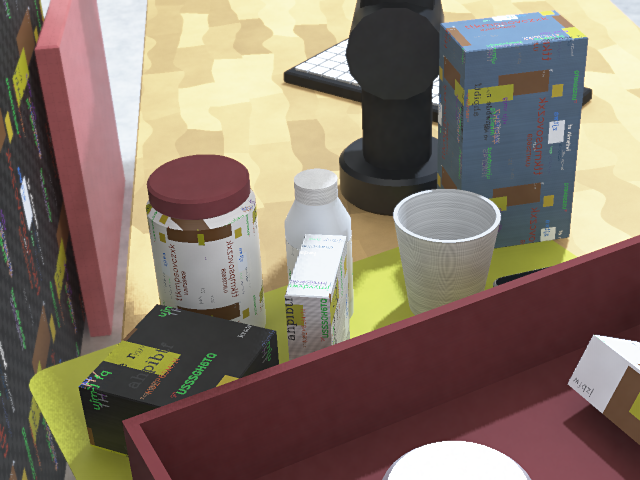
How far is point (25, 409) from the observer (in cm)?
154.5

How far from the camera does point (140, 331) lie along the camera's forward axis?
680 mm

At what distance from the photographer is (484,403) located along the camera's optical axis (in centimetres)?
67.6

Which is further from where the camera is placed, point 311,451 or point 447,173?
point 447,173

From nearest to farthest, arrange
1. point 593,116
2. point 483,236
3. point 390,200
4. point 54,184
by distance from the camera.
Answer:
point 483,236, point 390,200, point 593,116, point 54,184

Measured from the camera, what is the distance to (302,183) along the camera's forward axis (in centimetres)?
71.5

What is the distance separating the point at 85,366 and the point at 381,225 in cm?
28.0

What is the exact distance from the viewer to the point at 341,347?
2.019 ft

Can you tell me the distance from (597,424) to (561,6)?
0.79m

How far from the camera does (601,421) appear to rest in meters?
0.66

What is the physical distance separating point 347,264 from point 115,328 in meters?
1.50

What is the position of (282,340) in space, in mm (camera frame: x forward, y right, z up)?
(748, -27, -72)

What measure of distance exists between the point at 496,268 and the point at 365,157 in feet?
0.53

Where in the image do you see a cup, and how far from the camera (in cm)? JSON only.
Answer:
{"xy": [445, 260], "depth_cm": 71.6}

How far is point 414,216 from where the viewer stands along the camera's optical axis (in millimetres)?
767

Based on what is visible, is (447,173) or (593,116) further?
(593,116)

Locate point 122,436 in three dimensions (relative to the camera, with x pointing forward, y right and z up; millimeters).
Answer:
(643, -121, -121)

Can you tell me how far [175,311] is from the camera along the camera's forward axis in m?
0.70
